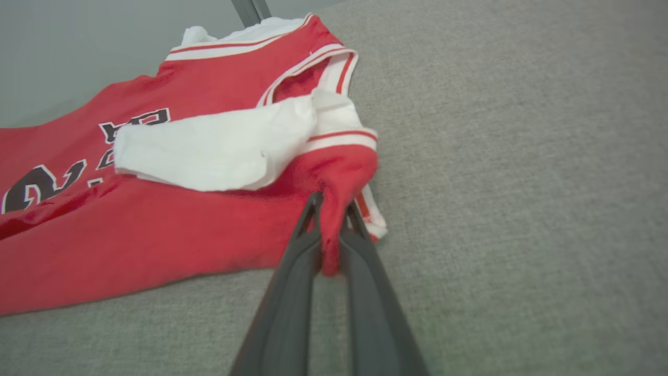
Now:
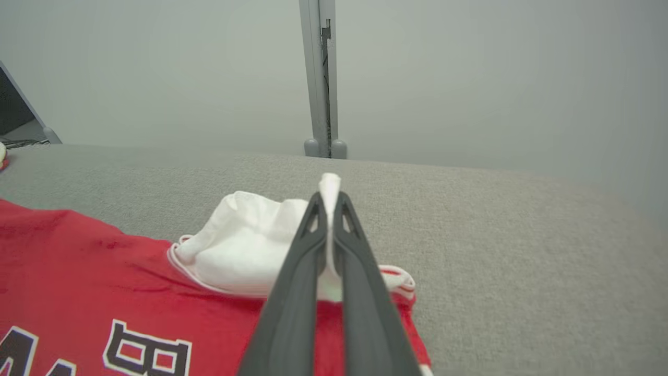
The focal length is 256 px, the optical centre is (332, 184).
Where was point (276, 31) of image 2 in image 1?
out of view
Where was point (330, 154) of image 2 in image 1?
hidden
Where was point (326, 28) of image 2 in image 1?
out of view
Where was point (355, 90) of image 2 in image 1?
out of view
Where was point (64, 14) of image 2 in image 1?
out of view
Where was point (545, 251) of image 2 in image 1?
[491, 12]
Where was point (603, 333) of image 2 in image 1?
[560, 57]
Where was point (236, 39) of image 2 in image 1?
out of view
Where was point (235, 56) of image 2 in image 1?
out of view
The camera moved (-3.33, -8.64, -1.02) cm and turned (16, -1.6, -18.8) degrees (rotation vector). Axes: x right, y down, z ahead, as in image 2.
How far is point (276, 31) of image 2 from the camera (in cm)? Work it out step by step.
Match in image 1: out of view, so can't triangulate
Estimated depth: about 51.0 cm
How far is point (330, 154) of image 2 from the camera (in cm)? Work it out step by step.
Match in image 1: hidden, so can't triangulate
Estimated depth: about 66.7 cm
